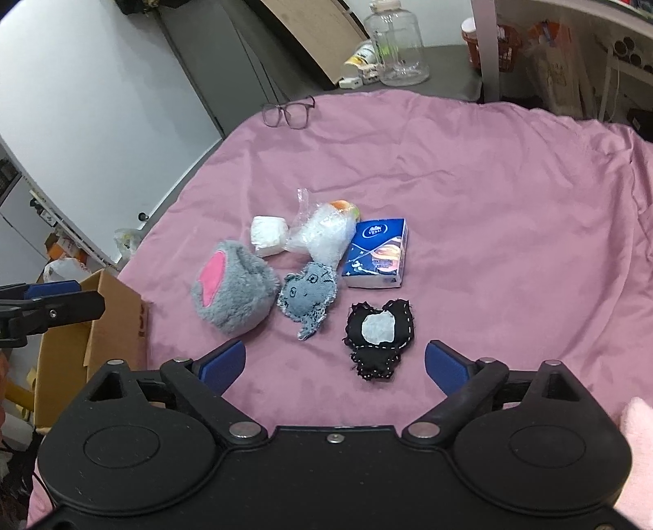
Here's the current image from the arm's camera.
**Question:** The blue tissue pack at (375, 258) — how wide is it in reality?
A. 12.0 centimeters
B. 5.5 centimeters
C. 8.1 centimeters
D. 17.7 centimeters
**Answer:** B. 5.5 centimeters

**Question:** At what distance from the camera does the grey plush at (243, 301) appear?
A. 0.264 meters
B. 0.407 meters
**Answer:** A. 0.264 meters

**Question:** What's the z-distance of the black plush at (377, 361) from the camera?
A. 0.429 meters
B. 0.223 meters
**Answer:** B. 0.223 meters

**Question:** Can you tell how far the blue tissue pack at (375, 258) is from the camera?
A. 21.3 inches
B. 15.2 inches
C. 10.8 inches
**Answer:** C. 10.8 inches

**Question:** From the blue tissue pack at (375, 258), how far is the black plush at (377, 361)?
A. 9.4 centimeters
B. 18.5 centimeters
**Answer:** A. 9.4 centimeters

